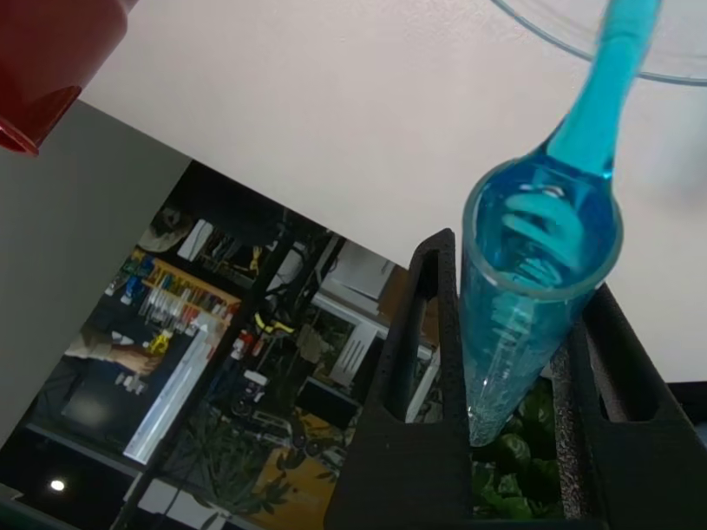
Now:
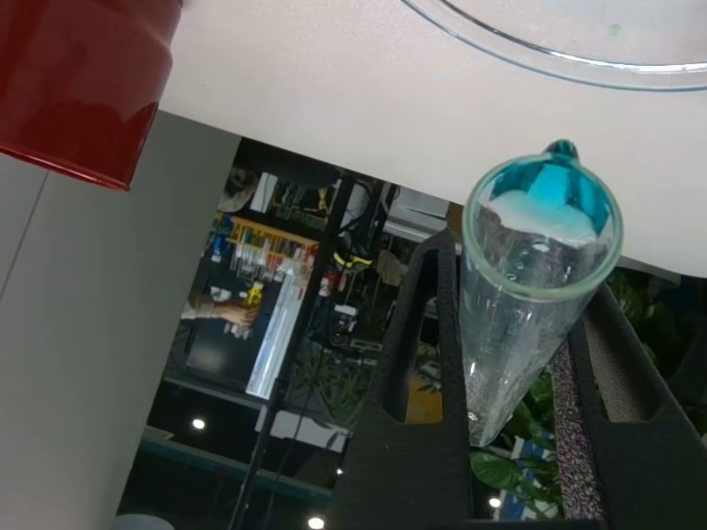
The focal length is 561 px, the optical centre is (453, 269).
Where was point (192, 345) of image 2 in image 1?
[74, 392]
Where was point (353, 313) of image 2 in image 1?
[263, 383]
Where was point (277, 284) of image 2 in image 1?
[187, 338]
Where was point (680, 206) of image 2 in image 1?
[635, 294]
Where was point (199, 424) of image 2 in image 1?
[57, 486]
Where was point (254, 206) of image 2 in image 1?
[182, 252]
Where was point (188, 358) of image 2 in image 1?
[65, 406]
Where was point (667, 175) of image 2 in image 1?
[631, 253]
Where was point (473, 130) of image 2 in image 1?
[439, 176]
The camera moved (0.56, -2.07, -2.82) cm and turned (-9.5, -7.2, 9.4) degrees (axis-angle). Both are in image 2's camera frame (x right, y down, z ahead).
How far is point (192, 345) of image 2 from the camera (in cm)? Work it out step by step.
Match in image 1: (74, 392)
Lens distortion: small
Without the rotation = (74, 392) rotated by (9.5, 7.2, -9.4) degrees = (193, 341)
Parallax in y = 341 - 345 = -4 px, too small to triangulate
Depth by eye ≈ 361.2 cm
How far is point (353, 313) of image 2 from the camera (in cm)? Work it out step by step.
Match in image 1: (263, 383)
Lens distortion: small
Without the rotation = (263, 383) rotated by (9.5, 7.2, -9.4) degrees = (354, 309)
Parallax in y = 309 - 313 = -4 px, too small to triangulate
Depth by eye ≈ 265.4 cm
